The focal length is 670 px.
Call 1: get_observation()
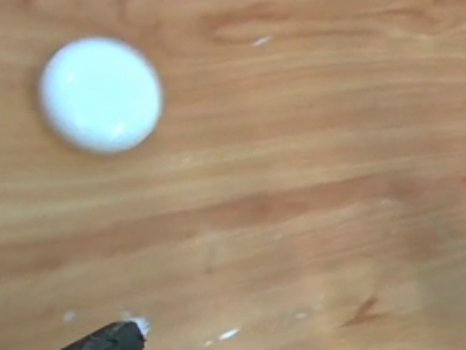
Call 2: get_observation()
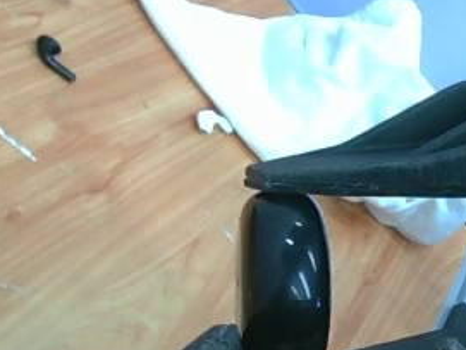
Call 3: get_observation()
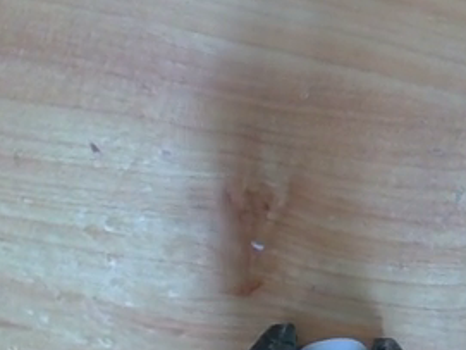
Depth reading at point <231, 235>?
The camera is 14.4 cm from point <231, 235>.
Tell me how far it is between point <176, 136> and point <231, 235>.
approx 2.3 cm
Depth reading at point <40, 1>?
About 13.7 cm from the camera.
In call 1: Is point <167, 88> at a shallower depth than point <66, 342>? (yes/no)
no
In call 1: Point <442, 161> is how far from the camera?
Somewhere near 38.2 cm.
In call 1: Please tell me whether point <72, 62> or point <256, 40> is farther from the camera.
Point <256, 40>, it's more distant.
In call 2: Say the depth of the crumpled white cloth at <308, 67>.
Approximately 57.3 cm.
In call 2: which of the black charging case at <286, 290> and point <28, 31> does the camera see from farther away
It's point <28, 31>.
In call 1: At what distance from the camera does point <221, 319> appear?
That's 30.8 cm.
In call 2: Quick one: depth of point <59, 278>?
Looks like 37.1 cm.
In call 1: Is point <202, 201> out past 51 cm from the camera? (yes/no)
no
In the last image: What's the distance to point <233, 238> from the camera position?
Its depth is about 14.4 cm.
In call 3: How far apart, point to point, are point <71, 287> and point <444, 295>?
Best guess: 8.2 cm.
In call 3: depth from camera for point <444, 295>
Approximately 14.3 cm.
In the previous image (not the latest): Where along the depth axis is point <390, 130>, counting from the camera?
It's about 17.6 cm away.
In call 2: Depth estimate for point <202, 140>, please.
50.3 cm from the camera.
